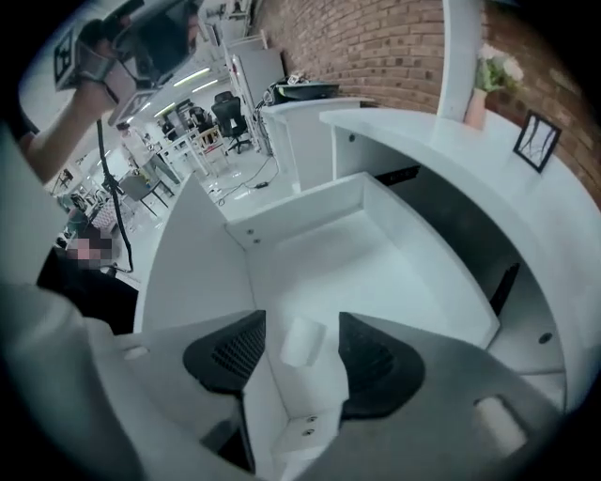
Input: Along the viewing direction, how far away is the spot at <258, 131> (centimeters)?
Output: About 181.0 cm.
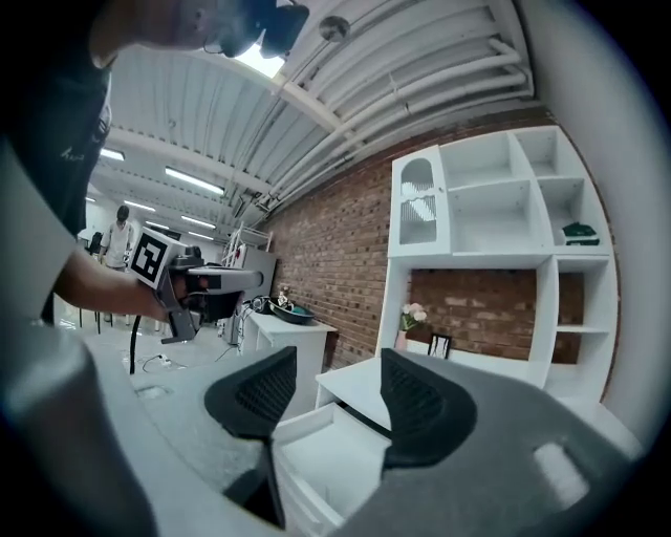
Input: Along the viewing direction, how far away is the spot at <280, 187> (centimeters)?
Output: About 237.8 cm.
